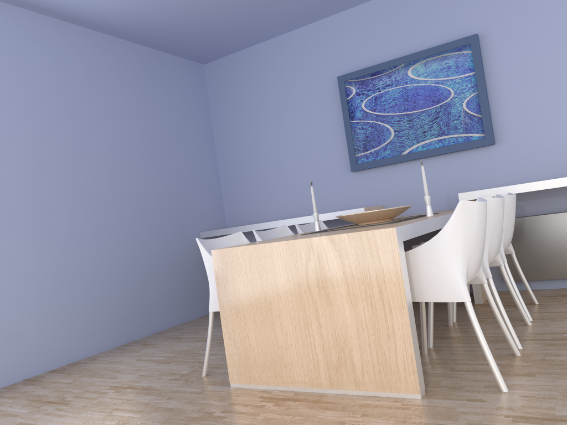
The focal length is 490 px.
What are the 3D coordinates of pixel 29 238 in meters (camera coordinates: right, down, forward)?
(-1.82, 0.18, 3.51)

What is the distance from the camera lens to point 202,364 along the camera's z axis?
3.07m

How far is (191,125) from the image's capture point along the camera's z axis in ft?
17.0

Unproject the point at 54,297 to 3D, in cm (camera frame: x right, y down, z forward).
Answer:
(-169, 63, 362)

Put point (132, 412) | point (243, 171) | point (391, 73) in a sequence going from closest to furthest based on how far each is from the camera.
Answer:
point (132, 412), point (391, 73), point (243, 171)

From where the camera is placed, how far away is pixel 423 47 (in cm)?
424

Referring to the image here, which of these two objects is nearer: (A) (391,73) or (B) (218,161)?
(A) (391,73)

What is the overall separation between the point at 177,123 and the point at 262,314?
309cm

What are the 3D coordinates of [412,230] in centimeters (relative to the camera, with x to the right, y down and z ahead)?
(59, 8, 224)

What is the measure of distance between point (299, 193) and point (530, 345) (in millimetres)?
2809

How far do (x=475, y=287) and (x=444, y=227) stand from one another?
1.83 meters

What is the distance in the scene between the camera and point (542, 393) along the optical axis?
1917 mm

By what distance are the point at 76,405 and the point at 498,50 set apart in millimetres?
3894

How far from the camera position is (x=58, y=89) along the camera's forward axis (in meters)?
3.88

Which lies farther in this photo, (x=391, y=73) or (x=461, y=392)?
(x=391, y=73)

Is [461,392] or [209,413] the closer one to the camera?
[461,392]

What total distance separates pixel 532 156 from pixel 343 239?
245 cm

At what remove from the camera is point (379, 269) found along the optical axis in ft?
6.87

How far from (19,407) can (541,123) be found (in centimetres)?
404

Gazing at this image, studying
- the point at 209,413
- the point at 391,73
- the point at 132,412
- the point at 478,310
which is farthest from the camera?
the point at 391,73

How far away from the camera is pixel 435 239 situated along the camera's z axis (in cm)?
212

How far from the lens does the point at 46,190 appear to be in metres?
3.68

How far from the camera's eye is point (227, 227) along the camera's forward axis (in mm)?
5454
